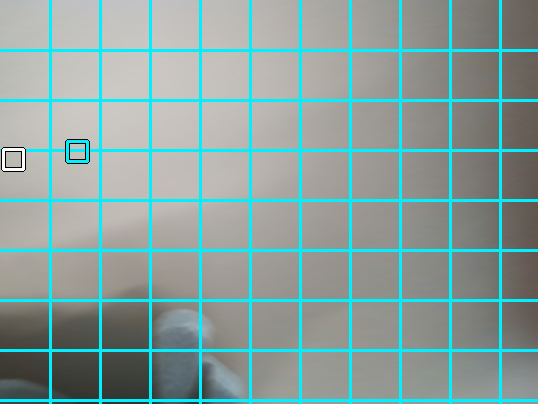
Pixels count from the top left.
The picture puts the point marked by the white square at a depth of 12.8 centimeters.
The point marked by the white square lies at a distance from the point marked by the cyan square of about 1.6 centimeters.
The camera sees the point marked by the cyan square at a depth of 13.1 centimeters.
